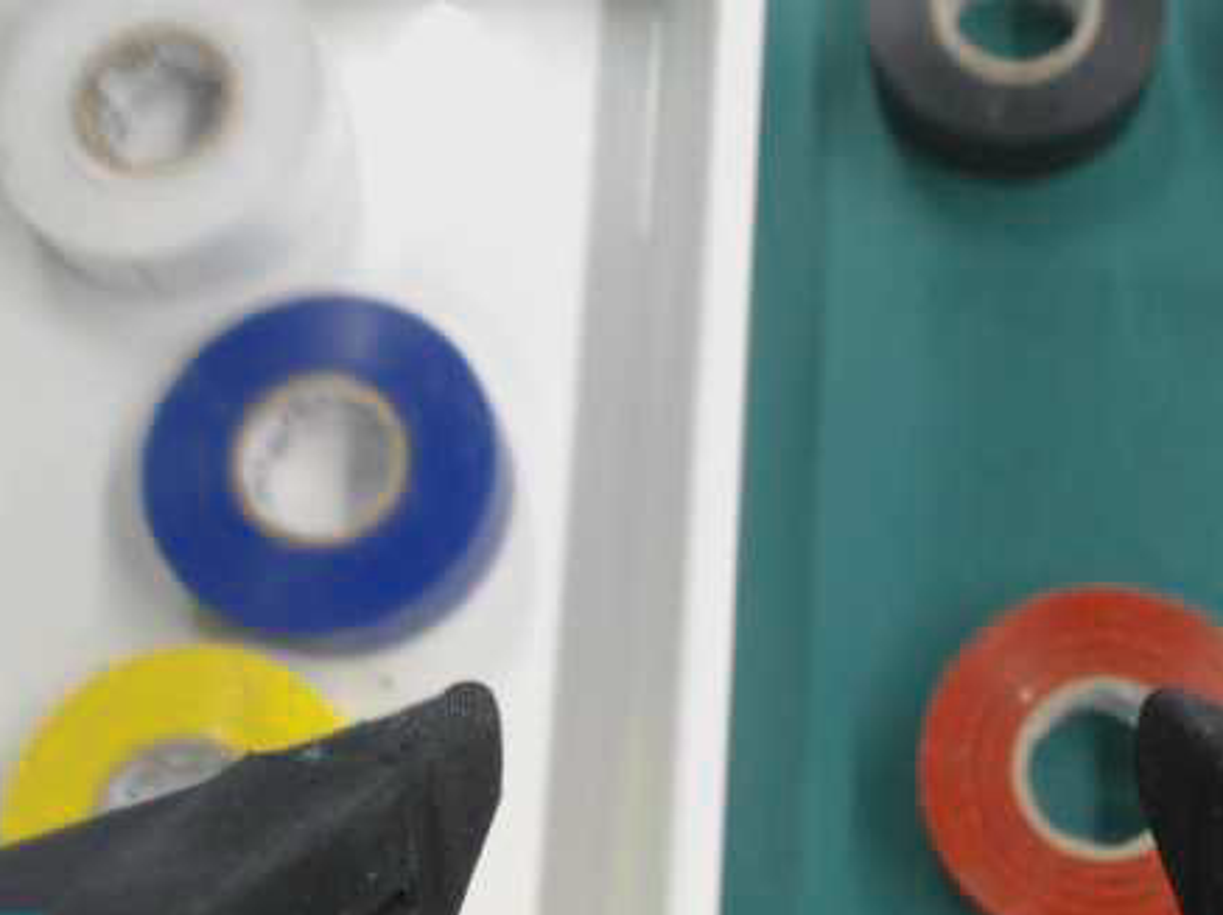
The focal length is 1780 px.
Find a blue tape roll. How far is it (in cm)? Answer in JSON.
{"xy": [382, 580], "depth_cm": 36.8}
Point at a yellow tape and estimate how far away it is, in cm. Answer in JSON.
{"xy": [239, 700], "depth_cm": 36.1}
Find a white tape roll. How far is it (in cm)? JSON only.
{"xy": [169, 141], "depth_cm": 41.3}
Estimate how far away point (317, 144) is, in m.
0.406
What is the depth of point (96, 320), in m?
0.408
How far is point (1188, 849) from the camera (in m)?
0.152
